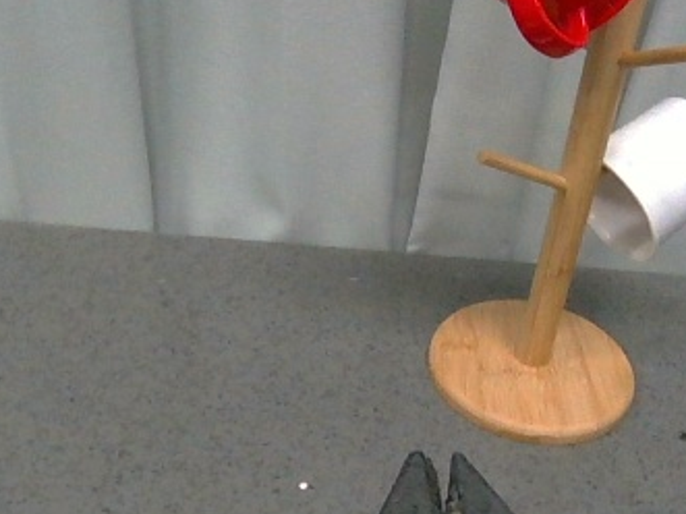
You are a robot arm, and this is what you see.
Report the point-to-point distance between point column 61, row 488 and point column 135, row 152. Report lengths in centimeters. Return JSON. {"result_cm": 27.6}
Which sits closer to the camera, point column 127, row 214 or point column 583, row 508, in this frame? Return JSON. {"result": "point column 583, row 508"}
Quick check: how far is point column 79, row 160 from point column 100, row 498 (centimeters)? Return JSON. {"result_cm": 28.9}
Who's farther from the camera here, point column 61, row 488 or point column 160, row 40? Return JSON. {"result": "point column 160, row 40"}
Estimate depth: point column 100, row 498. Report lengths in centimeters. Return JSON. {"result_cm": 41.9}
